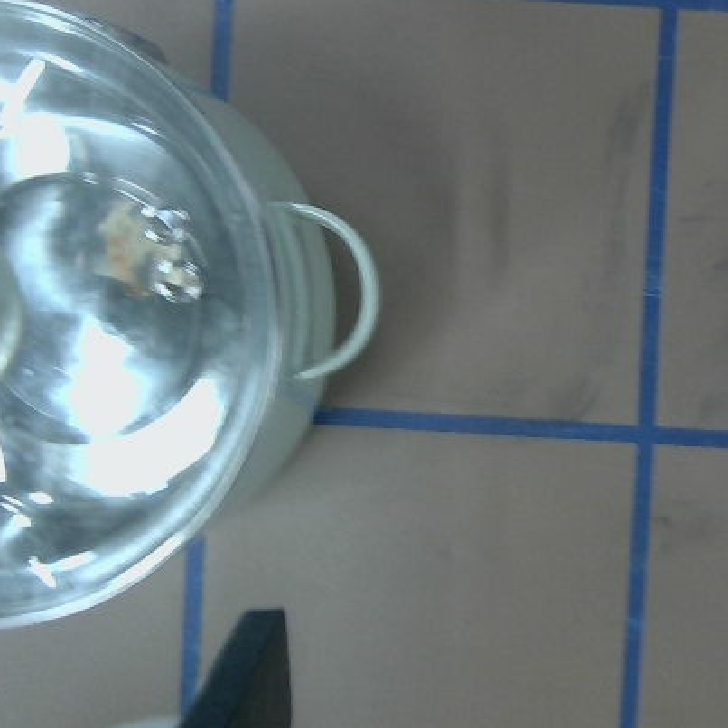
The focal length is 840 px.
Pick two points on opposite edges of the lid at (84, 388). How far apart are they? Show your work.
Actual span ≈ 23.9 cm
Edge pixels: (84, 20), (84, 606)
Apparent span = 606 − 20 = 586 px
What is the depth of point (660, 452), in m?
0.465
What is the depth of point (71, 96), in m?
0.371
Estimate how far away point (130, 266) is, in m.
0.390
